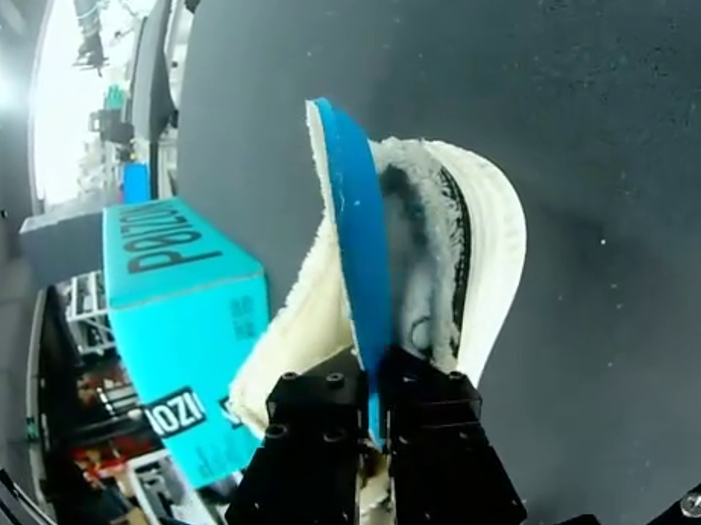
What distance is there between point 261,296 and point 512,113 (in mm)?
264

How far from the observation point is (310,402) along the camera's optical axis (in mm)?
81

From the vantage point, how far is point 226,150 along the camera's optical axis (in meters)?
0.33

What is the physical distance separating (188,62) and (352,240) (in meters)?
0.56

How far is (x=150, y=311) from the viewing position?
225 millimetres

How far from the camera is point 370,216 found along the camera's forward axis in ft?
0.31

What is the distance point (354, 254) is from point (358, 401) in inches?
1.65

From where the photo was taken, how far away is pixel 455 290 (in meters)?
0.11

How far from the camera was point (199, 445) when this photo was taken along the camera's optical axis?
29.4 cm

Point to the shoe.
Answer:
(487, 223)

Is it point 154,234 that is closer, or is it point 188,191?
point 154,234

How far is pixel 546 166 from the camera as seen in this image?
107 mm

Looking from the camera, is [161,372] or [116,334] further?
[161,372]

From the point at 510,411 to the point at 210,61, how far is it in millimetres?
498

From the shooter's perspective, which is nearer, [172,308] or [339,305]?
[339,305]

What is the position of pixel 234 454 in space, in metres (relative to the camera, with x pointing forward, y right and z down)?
(0.335, -0.149, 0.246)

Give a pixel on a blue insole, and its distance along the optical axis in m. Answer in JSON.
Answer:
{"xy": [358, 238], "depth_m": 0.092}

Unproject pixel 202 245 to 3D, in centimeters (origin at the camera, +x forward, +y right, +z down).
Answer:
(33.4, -16.7, -1.7)

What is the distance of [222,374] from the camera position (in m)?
0.29
